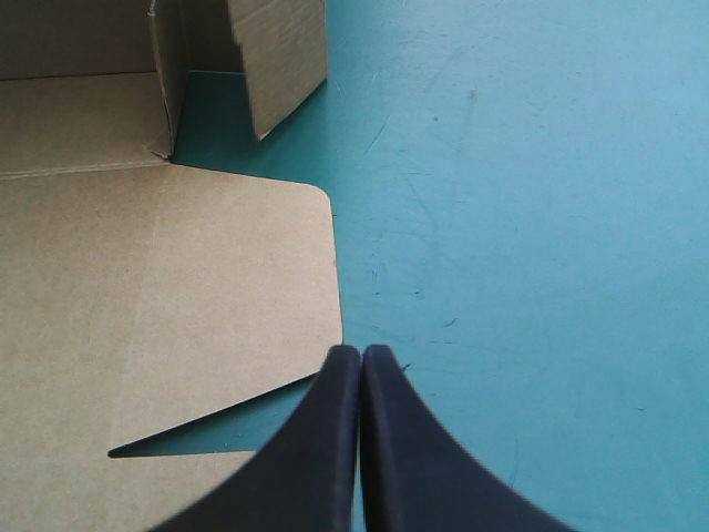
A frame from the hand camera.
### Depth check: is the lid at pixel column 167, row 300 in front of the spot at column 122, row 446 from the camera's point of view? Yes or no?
no

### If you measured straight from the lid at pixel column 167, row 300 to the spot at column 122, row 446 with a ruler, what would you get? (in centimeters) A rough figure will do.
7 centimeters

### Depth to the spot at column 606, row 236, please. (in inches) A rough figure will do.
12 inches

